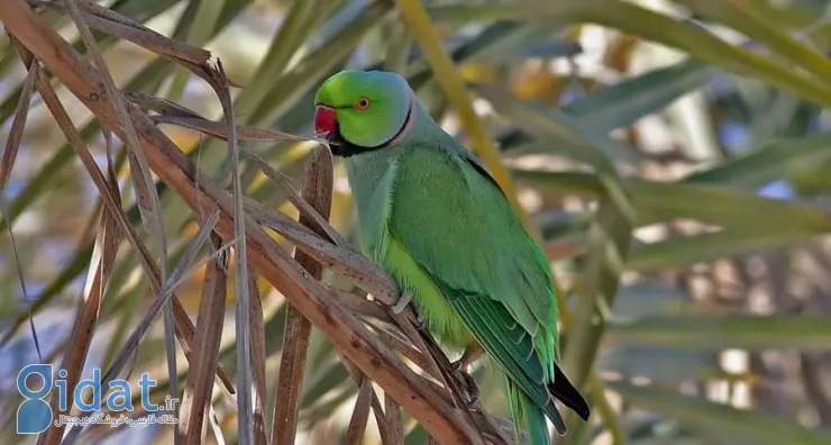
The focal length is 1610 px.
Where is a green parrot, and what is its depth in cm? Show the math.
Pixel: (449, 242)
Opposite edges: (338, 73), (564, 434)
Size in the image = sqrt((564 - 338)**2 + (434 - 73)**2) = 426 px
Real size ~ 19.5 cm
Distance = focal length * real size / size in the image = 1610 * 19.5 / 426 = 73.7 cm
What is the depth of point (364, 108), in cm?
76.7
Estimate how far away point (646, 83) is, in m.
0.846
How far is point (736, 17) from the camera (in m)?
0.726
